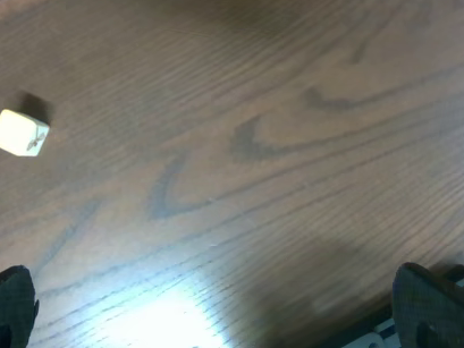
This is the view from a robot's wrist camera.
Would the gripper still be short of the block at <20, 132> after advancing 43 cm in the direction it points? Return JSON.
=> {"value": false}
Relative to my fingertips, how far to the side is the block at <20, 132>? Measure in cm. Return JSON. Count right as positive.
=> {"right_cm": -15.3}
